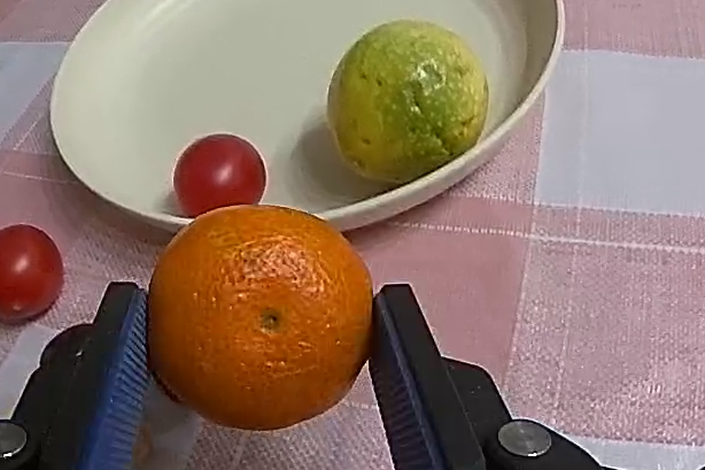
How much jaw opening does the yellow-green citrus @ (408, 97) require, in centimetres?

4.5 centimetres

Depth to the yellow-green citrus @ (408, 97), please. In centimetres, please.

17.7 centimetres

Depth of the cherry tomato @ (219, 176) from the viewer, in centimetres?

19.5 centimetres

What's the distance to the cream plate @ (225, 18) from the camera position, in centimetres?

28.4 centimetres

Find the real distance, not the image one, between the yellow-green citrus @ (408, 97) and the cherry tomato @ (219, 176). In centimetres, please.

5.6 centimetres

